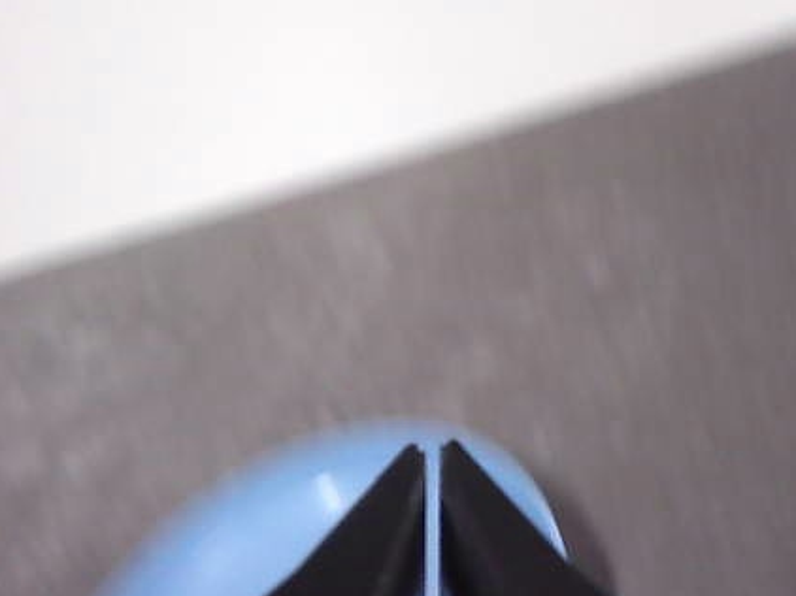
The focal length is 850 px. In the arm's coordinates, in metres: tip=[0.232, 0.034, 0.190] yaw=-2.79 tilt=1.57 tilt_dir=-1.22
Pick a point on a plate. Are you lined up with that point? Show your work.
Plate: pixel (246, 570)
Going straight down, the gripper lands: below the picture
Error right in the picture ~ -0.145 m
Error up in the picture ~ 0.193 m
Picture right, in the arm's axes = (cos(yaw), sin(yaw)) = (cos(-2.79), sin(-2.79)) = (-0.939, -0.344)
Picture up, in the arm's axes = (-sin(yaw), cos(yaw)) = (0.344, -0.939)
Move = error right * picture right + error up * picture up = -0.145 * (-0.939, -0.344) + 0.193 * (0.344, -0.939) = (0.203, -0.131) m
New position = tip + move = (0.232, 0.034) + (0.203, -0.131) = (0.435, -0.097) m
Length of the move = sqrt(0.203**2 + (-0.131)**2) = 0.242 m
Lined up (within 0.02 m)? 0.242 >= 0.02, so no
